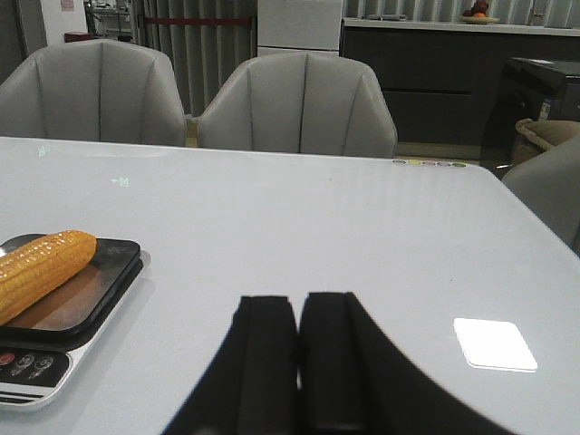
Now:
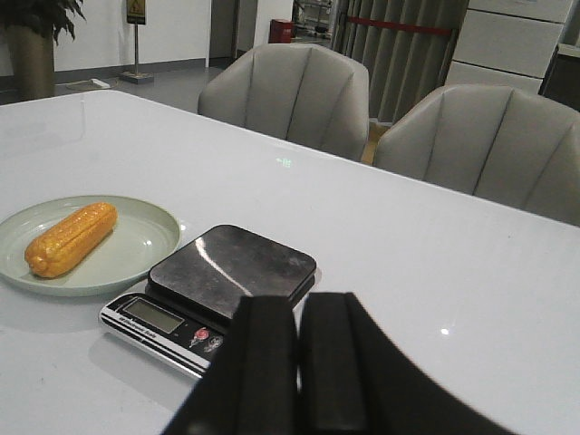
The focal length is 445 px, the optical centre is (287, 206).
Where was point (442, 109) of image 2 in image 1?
[250, 82]
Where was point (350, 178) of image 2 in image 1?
[172, 161]
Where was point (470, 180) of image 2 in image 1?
[293, 144]
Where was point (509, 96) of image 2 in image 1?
[305, 60]
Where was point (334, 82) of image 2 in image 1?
[137, 73]
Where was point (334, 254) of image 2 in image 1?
[166, 235]
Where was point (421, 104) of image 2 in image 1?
[230, 80]
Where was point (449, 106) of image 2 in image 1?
[256, 78]
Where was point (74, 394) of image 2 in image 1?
out of view
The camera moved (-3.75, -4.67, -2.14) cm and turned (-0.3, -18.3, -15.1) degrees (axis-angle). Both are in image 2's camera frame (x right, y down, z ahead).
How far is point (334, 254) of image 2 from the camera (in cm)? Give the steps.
Same point in image 1: (166, 235)
Lens distortion: small
Without the rotation = (166, 235) rotated by (0.3, 18.3, 15.1) degrees = (307, 219)
Shift in y = 219 − 254 = -35 px
Pixels from centre = 219 − 206 = 13 px
Depth = (focal length × move down − pixels from centre × move ahead) / shift = (445 × (-4.67) − 13 × (-2.14)) / (-35) = (-2078.15 − (-27.82)) / (-35) = -2050.33 / (-35) = 58.6 cm
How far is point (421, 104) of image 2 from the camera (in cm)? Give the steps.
Same point in image 1: (230, 80)
Lens distortion: small
Without the rotation = (230, 80) rotated by (0.3, 18.3, 15.1) degrees = (408, 83)
Shift in y = 83 − 104 = -21 px
Pixels from centre = 83 − 206 = -123 px
Depth = (focal length × move down − pixels from centre × move ahead) / shift = (445 × (-4.67) − (-123) × (-2.14)) / (-21) = (-2078.15 − 263.22) / (-21) = -2341.37 / (-21) = 111.5 cm
